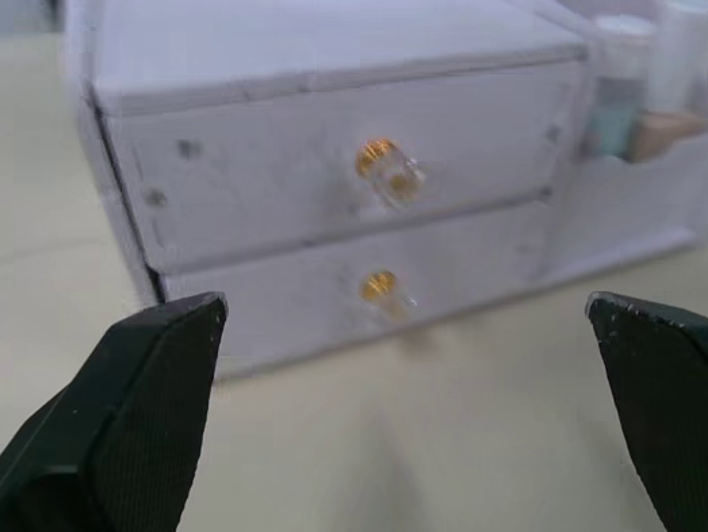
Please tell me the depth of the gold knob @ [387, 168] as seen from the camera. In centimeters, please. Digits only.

17.2

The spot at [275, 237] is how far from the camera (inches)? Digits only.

6.8

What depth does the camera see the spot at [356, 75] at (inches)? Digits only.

6.0

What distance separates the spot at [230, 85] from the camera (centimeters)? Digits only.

14.3

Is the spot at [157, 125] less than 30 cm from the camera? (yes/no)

Yes

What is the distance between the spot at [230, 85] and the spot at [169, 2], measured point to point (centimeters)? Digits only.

10.3

